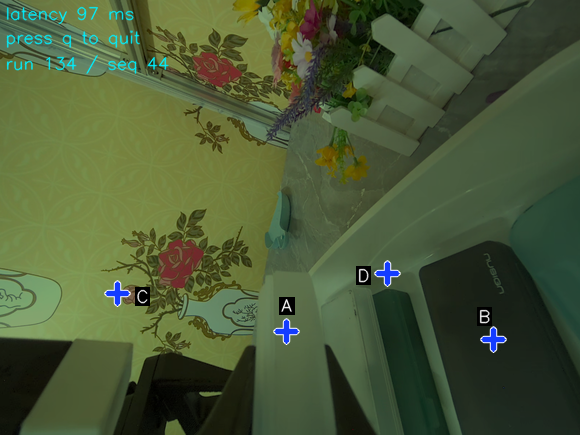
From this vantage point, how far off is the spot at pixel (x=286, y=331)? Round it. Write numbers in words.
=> eight centimetres
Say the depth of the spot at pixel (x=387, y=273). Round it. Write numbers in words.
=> twenty-eight centimetres
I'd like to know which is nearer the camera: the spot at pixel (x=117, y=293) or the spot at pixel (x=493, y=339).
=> the spot at pixel (x=493, y=339)
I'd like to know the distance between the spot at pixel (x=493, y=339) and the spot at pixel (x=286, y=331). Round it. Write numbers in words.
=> seventeen centimetres
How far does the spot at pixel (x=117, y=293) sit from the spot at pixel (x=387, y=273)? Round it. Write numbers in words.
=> sixty-six centimetres
